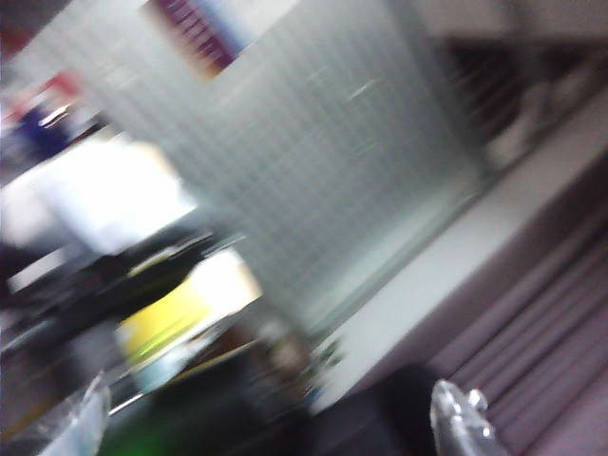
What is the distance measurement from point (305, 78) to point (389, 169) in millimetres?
519

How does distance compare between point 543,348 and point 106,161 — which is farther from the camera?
point 543,348

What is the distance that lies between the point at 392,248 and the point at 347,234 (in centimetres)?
25.0

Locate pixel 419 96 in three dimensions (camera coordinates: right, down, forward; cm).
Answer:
(42.6, -52.7, 171.6)

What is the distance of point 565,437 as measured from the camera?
1.241m

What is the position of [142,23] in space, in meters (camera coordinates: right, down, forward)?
(-0.523, -0.637, 1.340)

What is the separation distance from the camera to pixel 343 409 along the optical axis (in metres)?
1.541

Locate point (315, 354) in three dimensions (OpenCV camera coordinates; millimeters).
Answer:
(16, 514, 1763)

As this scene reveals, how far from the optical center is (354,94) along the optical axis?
63.85 inches

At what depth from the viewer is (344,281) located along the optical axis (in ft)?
6.336

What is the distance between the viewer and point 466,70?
2.113 meters

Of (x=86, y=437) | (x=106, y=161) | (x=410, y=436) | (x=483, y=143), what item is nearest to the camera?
(x=86, y=437)

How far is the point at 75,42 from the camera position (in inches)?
51.55

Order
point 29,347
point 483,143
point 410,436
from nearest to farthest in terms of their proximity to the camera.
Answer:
point 29,347 < point 410,436 < point 483,143

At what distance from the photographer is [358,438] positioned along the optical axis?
4.759 ft

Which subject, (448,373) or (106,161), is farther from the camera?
(448,373)

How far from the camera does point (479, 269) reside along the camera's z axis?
1746 millimetres

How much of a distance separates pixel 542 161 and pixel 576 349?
0.899 metres

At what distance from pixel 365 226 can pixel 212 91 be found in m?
0.830

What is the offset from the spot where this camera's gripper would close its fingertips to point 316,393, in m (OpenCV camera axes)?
(0.028, 0.610, 1.607)

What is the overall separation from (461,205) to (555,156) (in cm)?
45.3

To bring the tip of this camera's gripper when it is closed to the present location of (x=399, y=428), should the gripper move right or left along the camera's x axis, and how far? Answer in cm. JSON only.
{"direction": "right", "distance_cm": 29.5}

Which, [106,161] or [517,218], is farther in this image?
[517,218]

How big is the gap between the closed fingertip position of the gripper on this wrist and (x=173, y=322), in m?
0.257

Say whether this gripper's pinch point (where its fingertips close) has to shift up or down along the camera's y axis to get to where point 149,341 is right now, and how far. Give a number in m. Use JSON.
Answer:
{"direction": "down", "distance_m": 0.047}

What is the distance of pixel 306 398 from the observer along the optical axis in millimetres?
1654

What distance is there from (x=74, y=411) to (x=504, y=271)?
1797 mm
